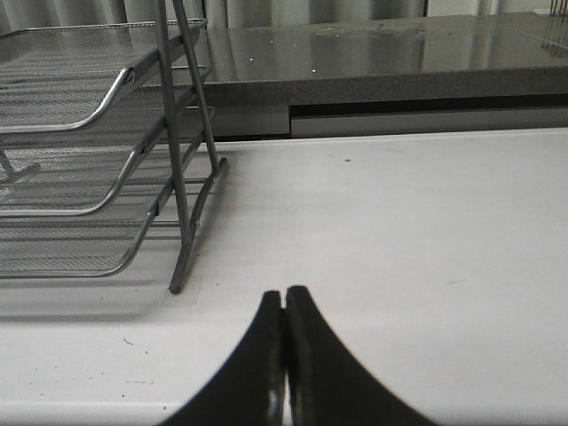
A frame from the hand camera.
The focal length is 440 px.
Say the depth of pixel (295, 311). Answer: The camera is 9.7 centimeters from pixel (295, 311).
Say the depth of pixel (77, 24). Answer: The camera is 122.8 centimeters from pixel (77, 24).
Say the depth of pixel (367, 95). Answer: The camera is 64.8 centimeters from pixel (367, 95).
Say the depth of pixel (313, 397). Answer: The camera is 6.7 centimeters from pixel (313, 397).
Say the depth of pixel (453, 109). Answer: The camera is 65.8 centimeters from pixel (453, 109).
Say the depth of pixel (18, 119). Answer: The camera is 32.8 centimeters from pixel (18, 119).
